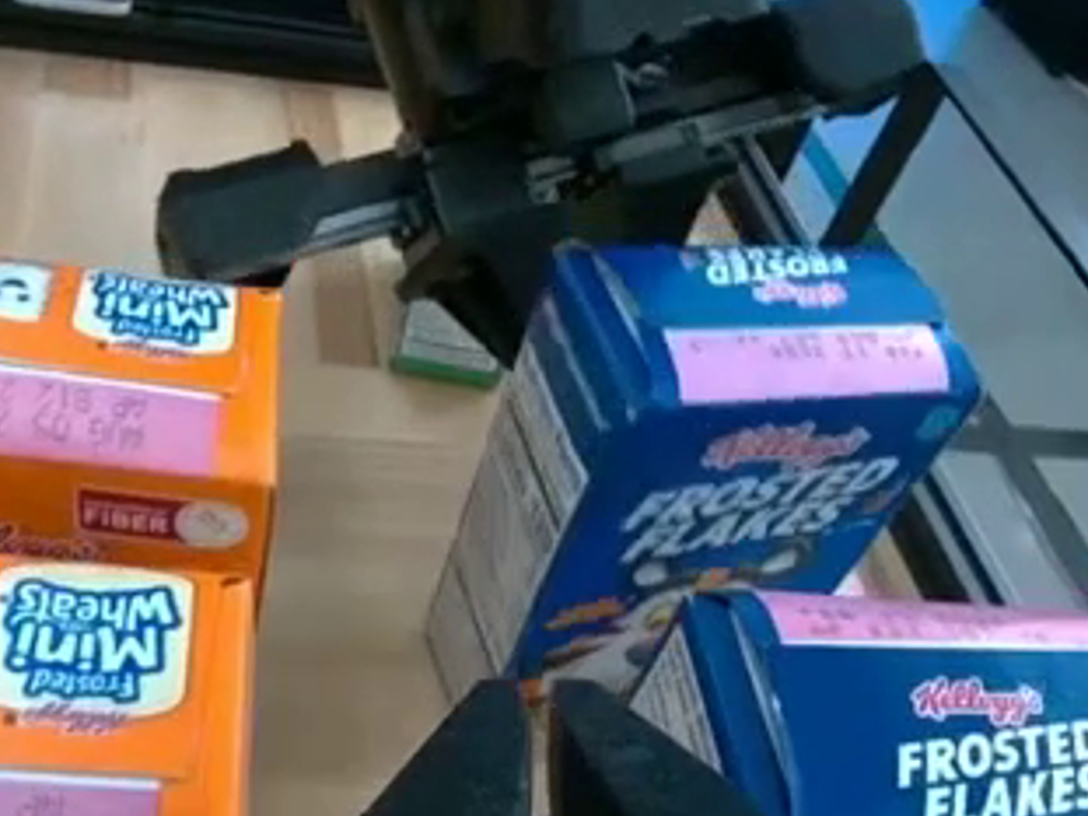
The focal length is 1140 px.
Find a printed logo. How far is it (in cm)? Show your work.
Position in the image: (166, 313)
Opposite edges: (80, 302), (232, 324)
Apparent size = √((232 - 80)² + (324 - 302)²) = 154 px
True size ≈ 2.1 cm
Depth = focal length · true size / apparent size = 1140 · 2.1 / 154 = 15.5 cm
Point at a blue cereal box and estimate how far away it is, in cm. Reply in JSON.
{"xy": [743, 390], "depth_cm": 18.2}
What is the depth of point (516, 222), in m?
0.250
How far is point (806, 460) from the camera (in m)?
0.197
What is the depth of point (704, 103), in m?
0.259
